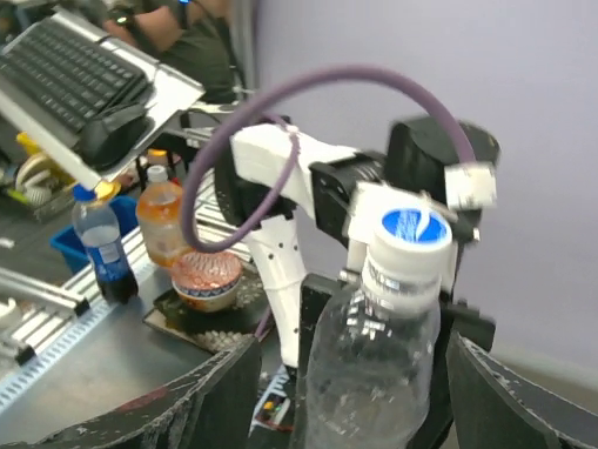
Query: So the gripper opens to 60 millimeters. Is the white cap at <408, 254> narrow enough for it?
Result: Yep.
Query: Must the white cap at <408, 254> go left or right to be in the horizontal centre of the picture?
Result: left
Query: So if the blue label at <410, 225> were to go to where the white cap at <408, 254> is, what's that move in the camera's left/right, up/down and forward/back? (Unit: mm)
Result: 2 to the left / 11 down / 8 back
